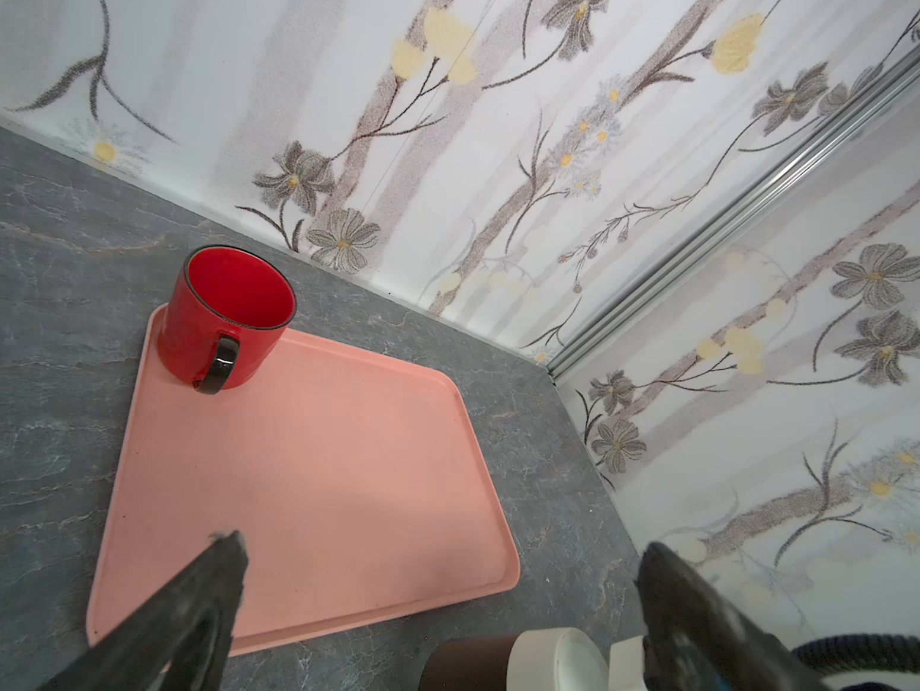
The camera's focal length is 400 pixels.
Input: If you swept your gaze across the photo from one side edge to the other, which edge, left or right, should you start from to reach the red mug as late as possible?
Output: Right
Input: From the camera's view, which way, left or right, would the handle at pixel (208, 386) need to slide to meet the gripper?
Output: Right
